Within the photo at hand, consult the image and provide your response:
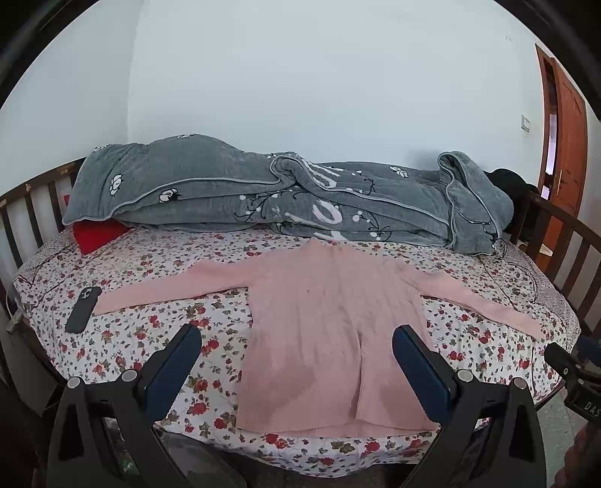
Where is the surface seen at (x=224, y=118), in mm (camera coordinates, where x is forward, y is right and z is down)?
(858, -324, -638)

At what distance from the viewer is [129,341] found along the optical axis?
0.330 m

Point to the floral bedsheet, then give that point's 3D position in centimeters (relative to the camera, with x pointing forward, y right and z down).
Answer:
(158, 323), at (37.4, -26.5, 12.0)

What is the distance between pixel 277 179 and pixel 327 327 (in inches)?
20.40

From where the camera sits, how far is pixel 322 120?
2.801ft

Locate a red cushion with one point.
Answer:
(98,235)

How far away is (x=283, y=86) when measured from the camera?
30.88 inches

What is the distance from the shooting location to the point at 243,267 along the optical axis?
1.835 ft

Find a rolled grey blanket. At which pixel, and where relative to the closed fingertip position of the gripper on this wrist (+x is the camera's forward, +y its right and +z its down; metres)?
(286,199), offset (0.559, -0.032, -0.222)

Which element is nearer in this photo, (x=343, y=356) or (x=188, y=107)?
(x=343, y=356)

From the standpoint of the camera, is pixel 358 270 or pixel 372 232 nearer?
pixel 358 270

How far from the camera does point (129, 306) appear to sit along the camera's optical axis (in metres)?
0.398

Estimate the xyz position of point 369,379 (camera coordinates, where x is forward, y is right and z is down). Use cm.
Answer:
(30.9, 11.2, 18.3)

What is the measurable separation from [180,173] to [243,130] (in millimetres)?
420

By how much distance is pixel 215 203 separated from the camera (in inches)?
26.57

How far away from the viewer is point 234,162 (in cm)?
69.7

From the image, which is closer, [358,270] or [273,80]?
[358,270]

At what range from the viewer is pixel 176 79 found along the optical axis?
0.743 metres

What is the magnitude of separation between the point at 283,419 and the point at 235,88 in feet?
3.750

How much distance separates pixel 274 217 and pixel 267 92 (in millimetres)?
603

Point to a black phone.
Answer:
(83, 309)

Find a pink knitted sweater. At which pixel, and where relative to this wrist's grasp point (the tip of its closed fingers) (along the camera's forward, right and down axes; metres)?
(331, 315), offset (0.294, 0.065, 0.069)
